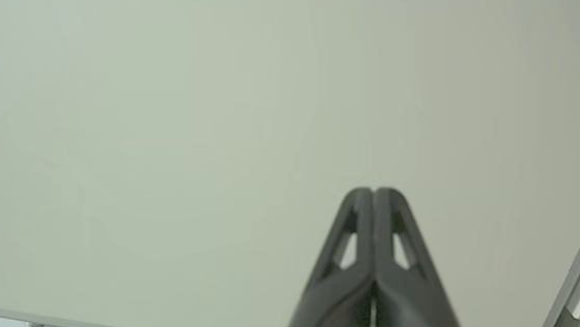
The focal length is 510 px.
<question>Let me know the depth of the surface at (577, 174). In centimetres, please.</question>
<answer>About 73.5 cm</answer>
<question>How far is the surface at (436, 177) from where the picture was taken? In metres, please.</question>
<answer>About 0.776 m</answer>
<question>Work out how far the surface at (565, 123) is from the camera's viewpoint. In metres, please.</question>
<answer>About 0.700 m</answer>
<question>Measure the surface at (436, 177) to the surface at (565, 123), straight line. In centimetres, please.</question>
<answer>About 21.1 cm</answer>
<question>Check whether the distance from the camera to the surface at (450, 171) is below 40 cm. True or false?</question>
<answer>False</answer>
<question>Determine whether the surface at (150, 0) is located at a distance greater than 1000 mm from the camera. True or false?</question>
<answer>False</answer>
